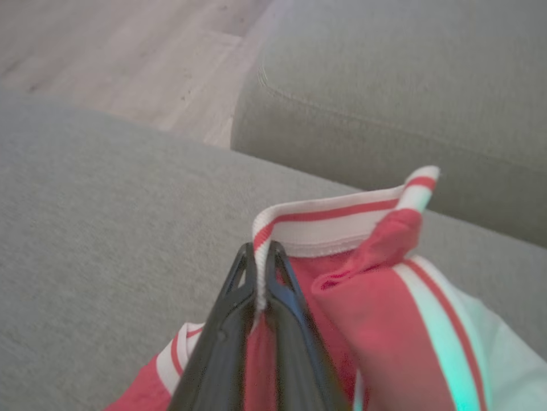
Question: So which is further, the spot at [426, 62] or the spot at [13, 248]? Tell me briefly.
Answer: The spot at [426, 62], I'd say.

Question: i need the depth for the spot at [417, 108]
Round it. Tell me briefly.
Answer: It's 28 centimetres away.

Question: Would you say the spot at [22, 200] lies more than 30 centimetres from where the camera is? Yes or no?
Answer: No

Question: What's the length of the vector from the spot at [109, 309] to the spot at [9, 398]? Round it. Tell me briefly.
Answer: Looks like 6 centimetres.

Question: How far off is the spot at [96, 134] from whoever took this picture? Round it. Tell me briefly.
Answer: It's 23 centimetres away.

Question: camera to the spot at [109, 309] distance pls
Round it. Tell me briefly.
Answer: It's about 14 centimetres away.

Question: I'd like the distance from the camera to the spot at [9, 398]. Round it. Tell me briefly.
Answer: The depth is 11 centimetres.

